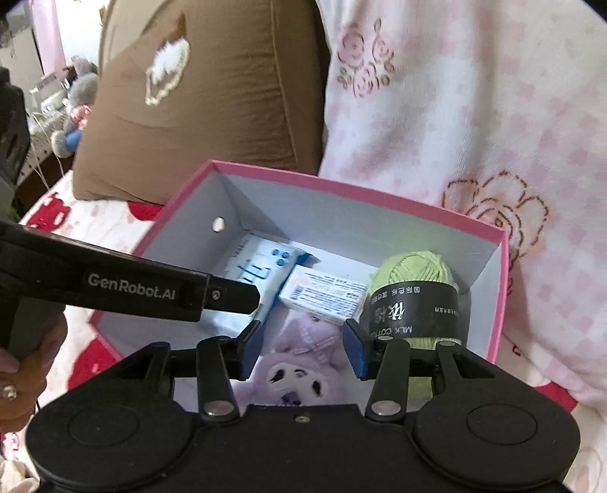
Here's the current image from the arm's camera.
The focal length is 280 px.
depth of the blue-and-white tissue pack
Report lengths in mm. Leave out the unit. 291
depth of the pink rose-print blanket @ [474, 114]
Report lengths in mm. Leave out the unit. 152
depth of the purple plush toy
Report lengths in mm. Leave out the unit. 219
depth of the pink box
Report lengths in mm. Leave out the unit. 220
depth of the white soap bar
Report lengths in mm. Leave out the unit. 259
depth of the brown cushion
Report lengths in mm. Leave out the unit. 266
